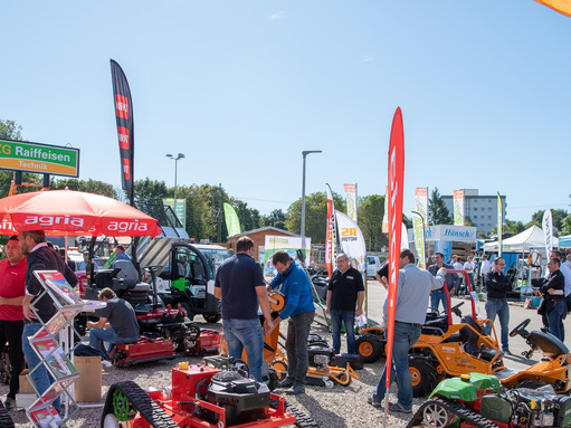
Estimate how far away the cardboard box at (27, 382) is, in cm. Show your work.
Endpoints: (27, 369), (27, 393)
Real size ≈ 26.0 cm
Size in pixels = 393 - 369 = 24 px
Focal length ≈ 520 px
Distance from the camera = focal length · real size / size in pixels = 520 · 26.0 / 24 = 563.3 cm
